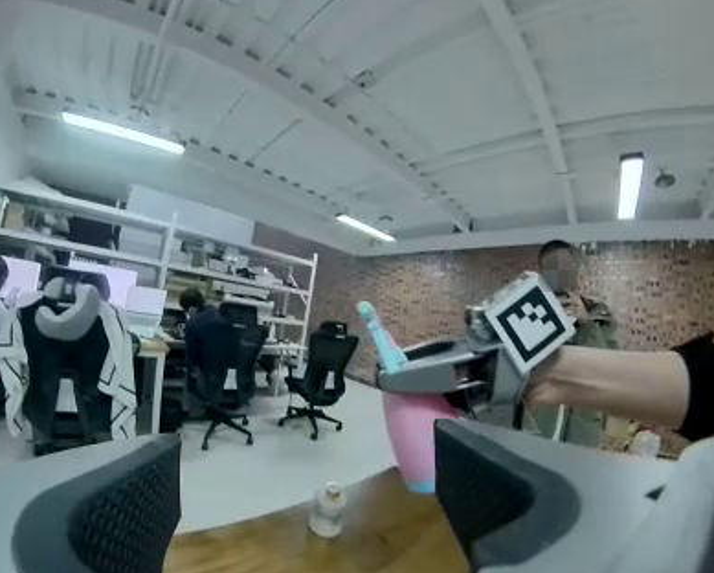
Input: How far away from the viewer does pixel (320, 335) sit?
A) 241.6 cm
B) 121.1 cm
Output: A) 241.6 cm
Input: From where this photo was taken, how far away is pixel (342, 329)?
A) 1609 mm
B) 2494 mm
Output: B) 2494 mm
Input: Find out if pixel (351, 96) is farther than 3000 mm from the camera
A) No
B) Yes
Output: A) No
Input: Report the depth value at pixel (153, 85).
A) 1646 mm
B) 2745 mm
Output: A) 1646 mm
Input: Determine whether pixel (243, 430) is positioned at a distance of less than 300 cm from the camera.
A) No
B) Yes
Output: B) Yes
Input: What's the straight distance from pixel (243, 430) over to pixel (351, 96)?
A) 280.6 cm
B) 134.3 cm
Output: A) 280.6 cm
